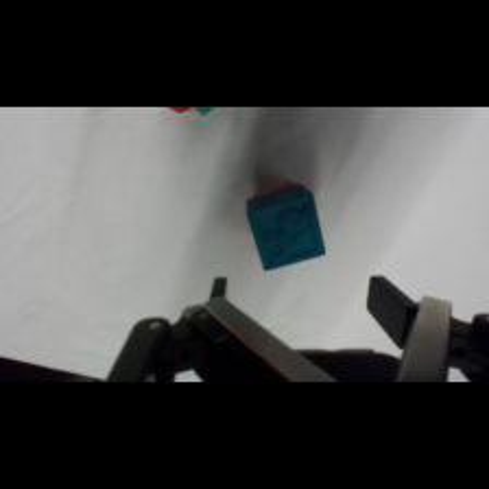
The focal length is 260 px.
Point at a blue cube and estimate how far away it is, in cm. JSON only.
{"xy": [287, 228], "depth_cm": 22.5}
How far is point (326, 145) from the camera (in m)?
0.292
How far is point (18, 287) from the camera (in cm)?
32.9
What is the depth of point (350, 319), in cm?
38.0
